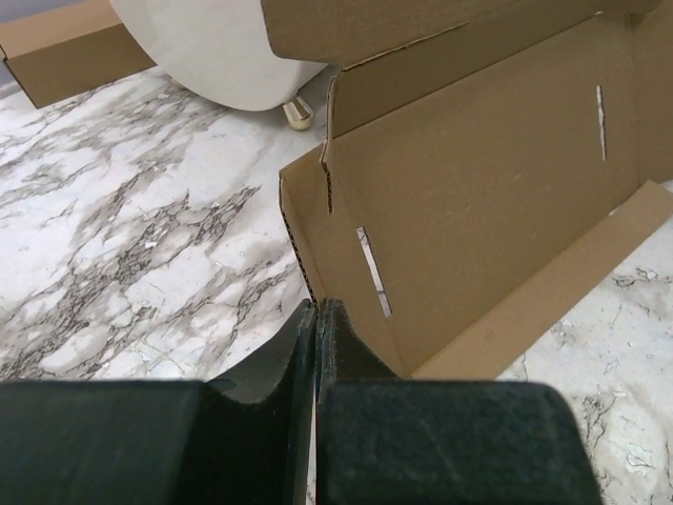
<question>Which sits closer to the camera, the spot at (228, 263) or the spot at (103, 77), in this frame?</question>
<answer>the spot at (228, 263)</answer>
<question>What's the distance to the spot at (90, 112) from the camera position?</question>
<answer>40.8cm</answer>
<question>Which is closest to the camera between the spot at (134, 82) and the spot at (272, 302)?</question>
<answer>the spot at (272, 302)</answer>
<question>For this image, determine the depth of the spot at (623, 209).</question>
<answer>28.6cm</answer>
<question>Quick one: depth of the spot at (451, 264)?</question>
<answer>22.1cm</answer>
